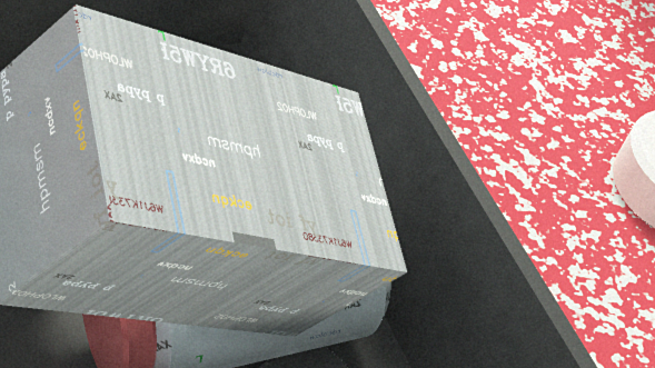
What's the distance to the surface at (581, 130) from the camera position? Answer in millimeters.
Its depth is about 813 mm.

What's the camera depth reading for the box seen at (177, 184)? Answer in millimeters.
474 mm, roughly.

So how far is the surface at (144, 205) from the box seen at (177, 184)? Answer in millimeters.
~21 mm

What's the distance from my viewpoint to the surface at (144, 205)? Answer in millimeters.
Maybe 457 mm.

From the camera, how far is the surface at (363, 317)? Answer in millimeters.
It's roughly 611 mm from the lens.

Is the separation between the surface at (150, 8) and the camera under 580 mm? Write 1 for yes and 0 for no.
0

What's the z-distance of the surface at (177, 296) from the camera? Answer in millimeters.
Approximately 515 mm.

Give the depth of the surface at (8, 127) relative to the camera. Answer in millimeters.
Approximately 496 mm.

